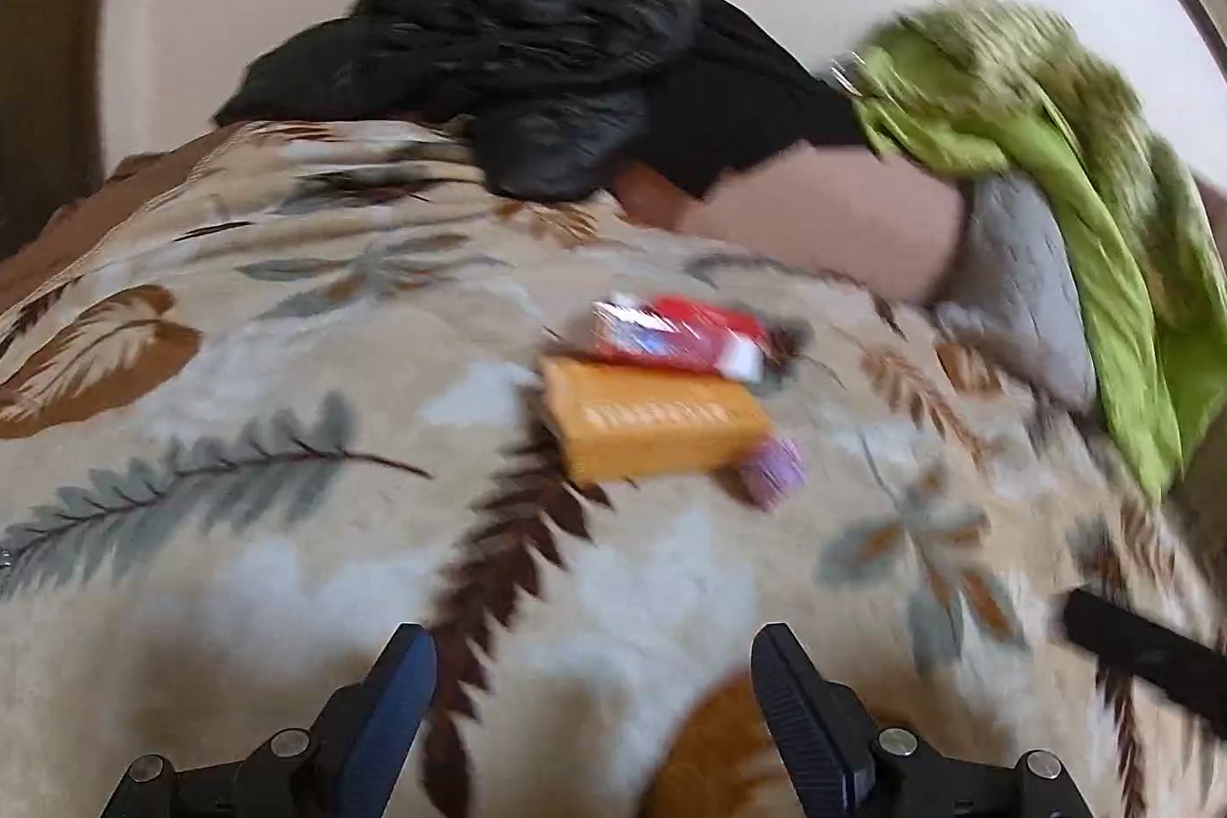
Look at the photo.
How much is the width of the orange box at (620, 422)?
0.049 m
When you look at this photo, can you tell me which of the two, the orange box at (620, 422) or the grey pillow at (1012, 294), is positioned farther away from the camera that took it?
the grey pillow
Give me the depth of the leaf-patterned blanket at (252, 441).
0.184 m
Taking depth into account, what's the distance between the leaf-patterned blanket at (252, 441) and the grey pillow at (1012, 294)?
0.736 m
